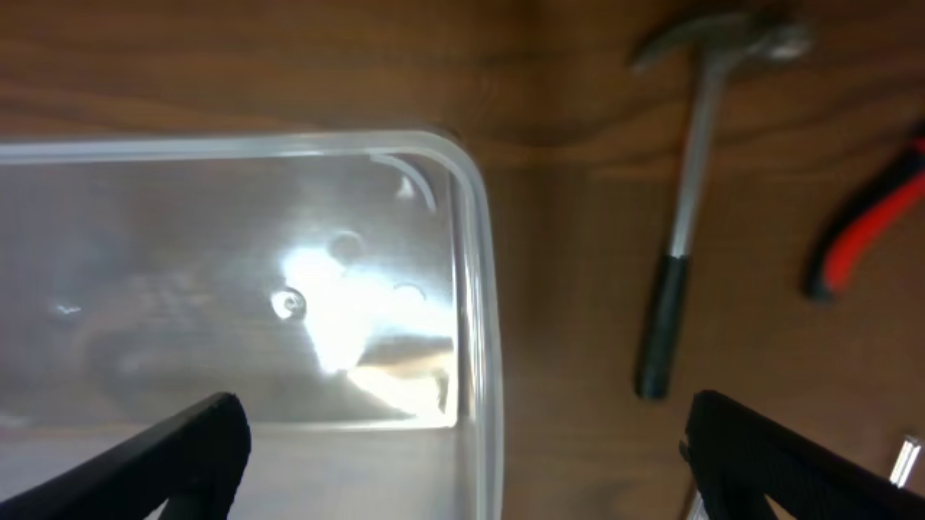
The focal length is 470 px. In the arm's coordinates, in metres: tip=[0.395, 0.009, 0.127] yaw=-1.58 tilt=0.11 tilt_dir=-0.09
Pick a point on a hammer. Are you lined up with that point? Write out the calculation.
Hammer: pixel (740, 35)
Going straight down, the gripper lands at: (457, 238)
Offset right in the image ≈ 0.111 m
Offset up in the image ≈ 0.089 m
Image right, in the arm's axes = (cos(yaw), sin(yaw)) = (cos(-1.58), sin(-1.58)) = (-0.009, -1.000)
Image up, in the arm's axes = (-sin(yaw), cos(yaw)) = (1.000, -0.009)
Move = offset right * image right + offset up * image up = 0.111 * (-0.009, -1.000) + 0.089 * (1.000, -0.009) = (0.088, -0.112) m
New position = tip + move = (0.395, 0.009) + (0.088, -0.112) = (0.483, -0.103) m
Distance to move = sqrt(0.088^2 + (-0.112)^2) = 0.142 m
Lined up (within 0.02 m)? 0.142 >= 0.02, so no
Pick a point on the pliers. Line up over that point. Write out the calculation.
Pliers: pixel (891, 195)
Going straight down, the gripper lands at: (457, 238)
Offset right in the image ≈ 0.192 m
Offset up in the image ≈ 0.025 m
Image right, in the arm's axes = (cos(yaw), sin(yaw)) = (cos(-1.58), sin(-1.58)) = (-0.009, -1.000)
Image up, in the arm's axes = (-sin(yaw), cos(yaw)) = (1.000, -0.009)
Move = offset right * image right + offset up * image up = 0.192 * (-0.009, -1.000) + 0.025 * (1.000, -0.009) = (0.023, -0.192) m
New position = tip + move = (0.395, 0.009) + (0.023, -0.192) = (0.418, -0.183) m
Distance to move = sqrt(0.023^2 + (-0.192)^2) = 0.193 m
Lined up to begin with (within 0.02 m)? 0.193 >= 0.02, so no
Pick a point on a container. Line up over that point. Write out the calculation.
Container: pixel (262, 267)
Going straight down, the gripper lands at: (457, 238)
Offset right in the image ≈ -0.098 m
Offset up in the image ≈ -0.016 m
Image right, in the arm's axes = (cos(yaw), sin(yaw)) = (cos(-1.58), sin(-1.58)) = (-0.009, -1.000)
Image up, in the arm's axes = (-sin(yaw), cos(yaw)) = (1.000, -0.009)
Move = offset right * image right + offset up * image up = -0.098 * (-0.009, -1.000) + (-0.016) * (1.000, -0.009) = (-0.015, 0.098) m
New position = tip + move = (0.395, 0.009) + (-0.015, 0.098) = (0.380, 0.107) m
Distance to move = sqrt((-0.015)^2 + 0.098^2) = 0.099 m
Lined up to begin with (within 0.02 m)? 0.099 >= 0.02, so no
